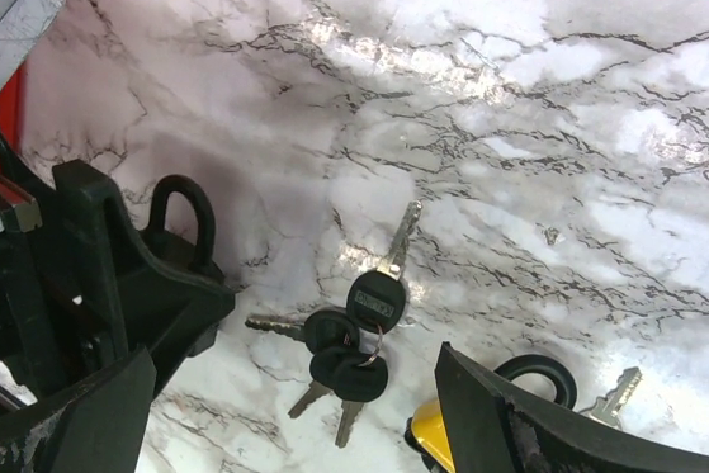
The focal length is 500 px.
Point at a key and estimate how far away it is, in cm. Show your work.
Pixel: (377, 296)
Endpoints: (366, 330), (408, 204)
Apparent span = sqrt((408 - 366)^2 + (330 - 204)^2) = 133 px
Actual span: about 6.1 cm
Depth = focal length * actual span / apparent span = 500 * 6.1 / 133 = 22.9 cm
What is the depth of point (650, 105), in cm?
17.2
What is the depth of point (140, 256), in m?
0.171
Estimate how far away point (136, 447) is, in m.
0.134
